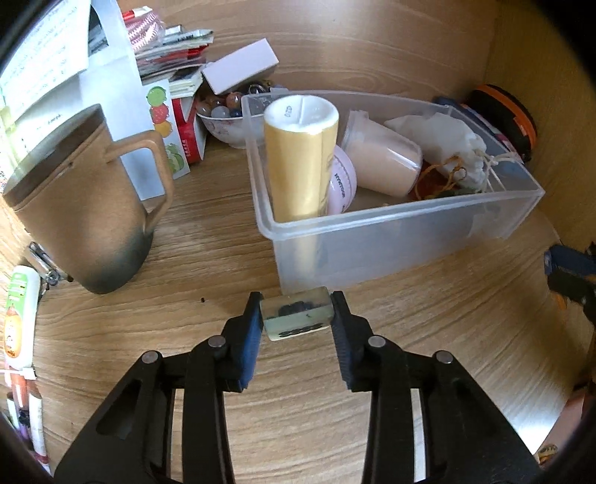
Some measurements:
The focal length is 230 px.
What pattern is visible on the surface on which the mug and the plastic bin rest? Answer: Wood grain
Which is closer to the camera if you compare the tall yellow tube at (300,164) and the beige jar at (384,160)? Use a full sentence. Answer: Between the tall yellow tube at (300,164) and the beige jar at (384,160), the one more in the foreground is the tall yellow tube.
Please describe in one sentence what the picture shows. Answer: A black two-fingered gripper holds a small pale block above a wooden surface, with a brown mug, a translucent plastic bin of assorted items and other small objects around it.
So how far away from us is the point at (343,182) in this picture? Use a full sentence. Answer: In camera coordinates, the point at (343,182) has a depth of 131 millimetres.
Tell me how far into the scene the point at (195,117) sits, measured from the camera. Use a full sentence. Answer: Measured from the camera, the point at (195,117) is 184 millimetres away.
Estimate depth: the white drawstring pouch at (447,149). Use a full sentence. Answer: The distance from the camera to the white drawstring pouch at (447,149) is 153 millimetres.
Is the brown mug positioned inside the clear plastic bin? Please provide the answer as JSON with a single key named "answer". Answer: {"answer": "no"}
